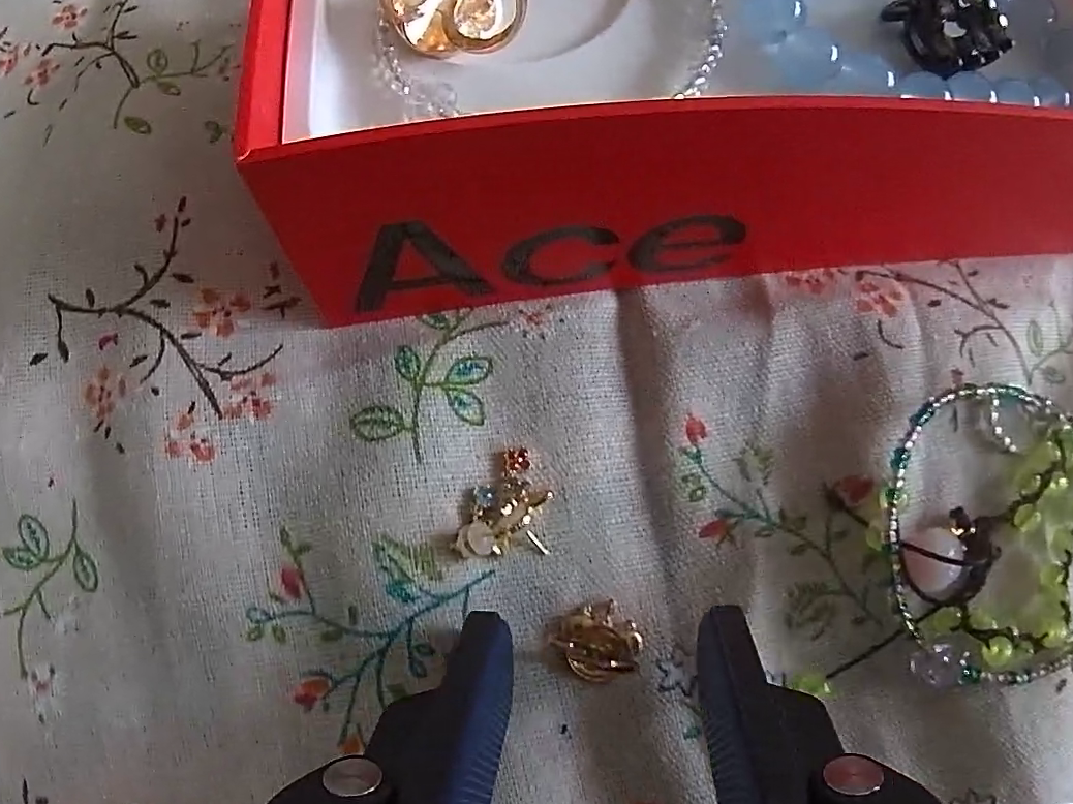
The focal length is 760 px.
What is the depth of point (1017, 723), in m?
0.125
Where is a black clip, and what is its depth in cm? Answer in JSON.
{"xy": [946, 17], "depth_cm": 12.0}
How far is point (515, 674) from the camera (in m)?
0.125
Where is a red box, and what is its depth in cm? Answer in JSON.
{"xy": [714, 223], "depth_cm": 12.9}
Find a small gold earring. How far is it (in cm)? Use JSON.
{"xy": [596, 649], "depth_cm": 12.9}
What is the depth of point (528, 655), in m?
0.127
